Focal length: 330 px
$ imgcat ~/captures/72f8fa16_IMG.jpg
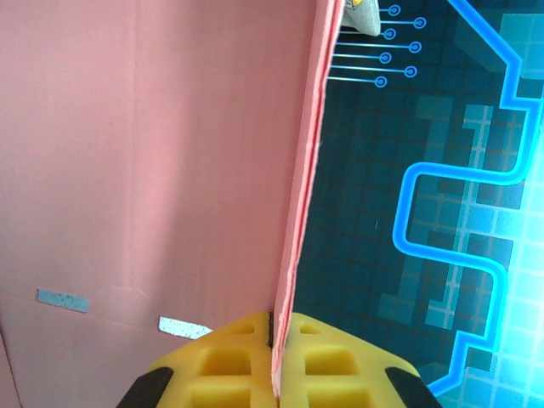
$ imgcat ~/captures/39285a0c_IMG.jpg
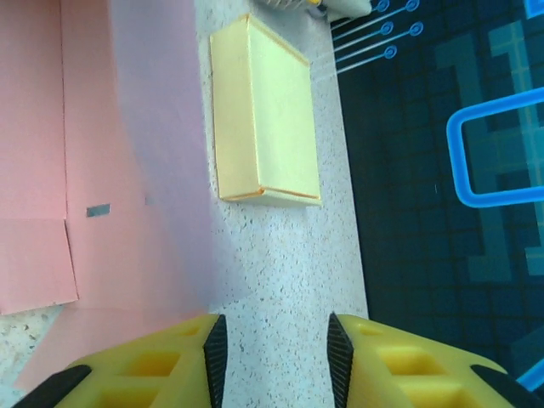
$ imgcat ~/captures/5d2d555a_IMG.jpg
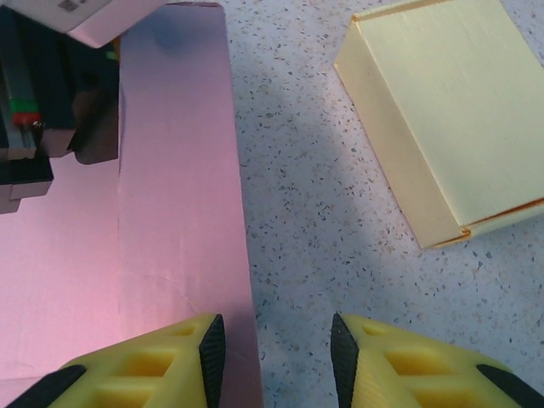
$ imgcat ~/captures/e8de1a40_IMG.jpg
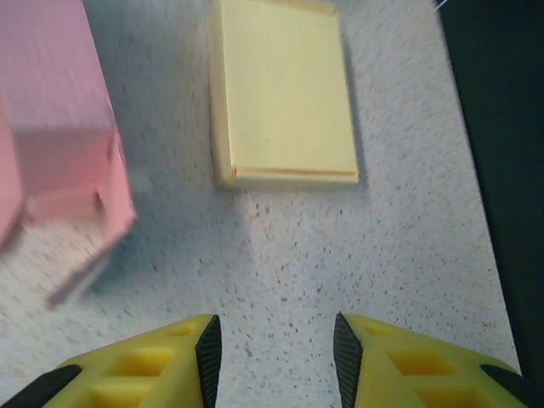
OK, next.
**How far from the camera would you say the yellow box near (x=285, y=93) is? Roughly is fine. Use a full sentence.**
The camera sees the yellow box near (x=285, y=93) at a depth of 248mm.

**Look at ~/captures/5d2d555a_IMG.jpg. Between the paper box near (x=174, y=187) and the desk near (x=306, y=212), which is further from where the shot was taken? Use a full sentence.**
In terms of distance to the camera, between the desk near (x=306, y=212) and the paper box near (x=174, y=187) the larger belongs to the desk.

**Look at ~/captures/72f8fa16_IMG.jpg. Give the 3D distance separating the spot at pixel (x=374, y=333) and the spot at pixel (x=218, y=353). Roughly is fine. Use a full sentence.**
The distance of the spot at pixel (x=374, y=333) from the spot at pixel (x=218, y=353) is about 456mm.

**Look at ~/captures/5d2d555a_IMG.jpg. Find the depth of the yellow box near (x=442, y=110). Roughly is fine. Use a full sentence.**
The distance between the lens and the yellow box near (x=442, y=110) is 191mm.

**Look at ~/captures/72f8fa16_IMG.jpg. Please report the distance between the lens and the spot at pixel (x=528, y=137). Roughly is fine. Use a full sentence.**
The range from the camera to the spot at pixel (x=528, y=137) is 435mm.

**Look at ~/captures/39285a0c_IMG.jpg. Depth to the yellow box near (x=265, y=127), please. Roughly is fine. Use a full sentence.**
Relative to the camera, the yellow box near (x=265, y=127) sits at a depth of 272mm.

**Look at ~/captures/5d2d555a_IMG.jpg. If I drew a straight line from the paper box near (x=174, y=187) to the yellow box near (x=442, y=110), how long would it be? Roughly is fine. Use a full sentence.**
The vector from the paper box near (x=174, y=187) to the yellow box near (x=442, y=110) has a length of 163mm.

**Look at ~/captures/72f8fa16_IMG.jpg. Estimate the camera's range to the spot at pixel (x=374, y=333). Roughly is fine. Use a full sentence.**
From where the picture was taken, the spot at pixel (x=374, y=333) is about 472mm away.

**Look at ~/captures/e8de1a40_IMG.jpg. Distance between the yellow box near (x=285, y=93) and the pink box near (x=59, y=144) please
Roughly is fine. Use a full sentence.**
Measured point to point, the yellow box near (x=285, y=93) and the pink box near (x=59, y=144) are 158mm apart.

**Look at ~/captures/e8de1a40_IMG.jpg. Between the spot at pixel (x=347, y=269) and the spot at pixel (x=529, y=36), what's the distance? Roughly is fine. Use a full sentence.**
The straight-line distance between the spot at pixel (x=347, y=269) and the spot at pixel (x=529, y=36) is 284mm.

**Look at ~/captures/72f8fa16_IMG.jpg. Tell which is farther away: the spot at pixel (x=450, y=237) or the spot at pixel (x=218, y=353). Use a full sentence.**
Comparing how far the spot at pixel (x=450, y=237) and the spot at pixel (x=218, y=353) are from the camera, the farther is the spot at pixel (x=450, y=237).

